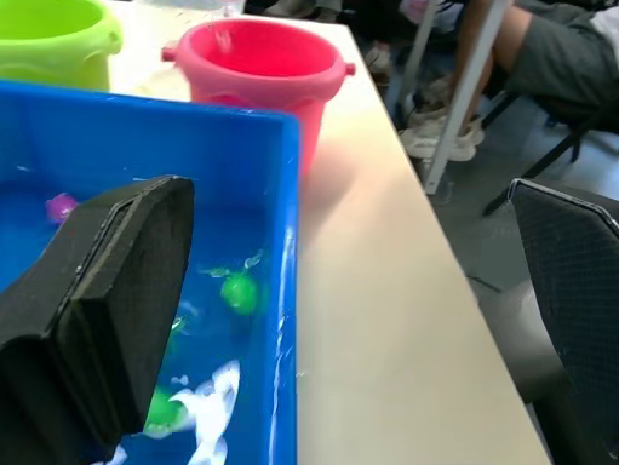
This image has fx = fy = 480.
- Camera-to-point at [99, 237] range?
a. 6.6 centimeters
b. 12.5 centimeters
- a
- Is the distance from the camera to the point at [240, 109] greater than the distance to the point at [267, 346]?
a. Yes
b. No
- a
- Measure the point at [270, 374] to the point at [240, 109], straight line.
a. 11.7 centimeters
b. 16.6 centimeters
- b
- Camera distance of the point at [586, 219]?
a. 22.2 centimeters
b. 39.0 centimeters
c. 12.7 centimeters
d. 7.2 centimeters
- d
- In this picture, how far from the camera is the point at [580, 200]?
a. 7.5 centimeters
b. 13.3 centimeters
c. 2.4 centimeters
d. 4.3 centimeters
- a
- So which is further, the point at [142, 375] or the point at [270, 374]?
a. the point at [142, 375]
b. the point at [270, 374]
- b
